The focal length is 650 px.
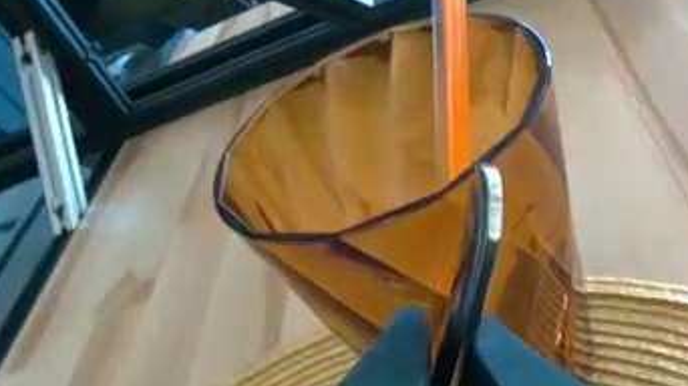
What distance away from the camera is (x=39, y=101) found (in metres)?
0.50

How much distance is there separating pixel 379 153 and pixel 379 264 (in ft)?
0.24

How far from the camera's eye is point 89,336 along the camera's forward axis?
360mm

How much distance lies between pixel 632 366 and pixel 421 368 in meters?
0.15

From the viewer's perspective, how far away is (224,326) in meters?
0.32

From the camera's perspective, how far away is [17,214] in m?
2.91

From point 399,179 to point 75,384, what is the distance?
0.724 feet

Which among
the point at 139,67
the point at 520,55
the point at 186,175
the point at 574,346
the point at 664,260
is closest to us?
the point at 520,55

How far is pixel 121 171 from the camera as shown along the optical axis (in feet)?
1.68

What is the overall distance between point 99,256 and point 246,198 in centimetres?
28.7

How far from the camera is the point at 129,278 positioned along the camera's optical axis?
1.275ft

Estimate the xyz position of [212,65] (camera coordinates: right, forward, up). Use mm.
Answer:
(-109, 563, 105)

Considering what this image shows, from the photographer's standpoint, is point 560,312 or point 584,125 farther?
point 584,125

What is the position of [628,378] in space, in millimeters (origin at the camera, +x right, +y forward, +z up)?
(91, 199, -59)

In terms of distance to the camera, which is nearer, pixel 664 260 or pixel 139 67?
pixel 664 260

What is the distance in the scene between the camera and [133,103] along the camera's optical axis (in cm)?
54.9

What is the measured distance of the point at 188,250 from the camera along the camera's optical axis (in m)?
0.38

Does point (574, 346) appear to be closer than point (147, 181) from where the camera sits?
Yes

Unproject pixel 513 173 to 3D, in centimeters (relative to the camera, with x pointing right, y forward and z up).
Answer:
(3.5, 13.4, 0.4)

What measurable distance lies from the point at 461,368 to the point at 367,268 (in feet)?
0.16

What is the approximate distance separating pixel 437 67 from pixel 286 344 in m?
0.15

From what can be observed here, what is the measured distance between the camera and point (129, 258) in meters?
0.41

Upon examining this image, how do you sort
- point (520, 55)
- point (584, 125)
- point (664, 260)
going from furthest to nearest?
point (584, 125) > point (664, 260) > point (520, 55)
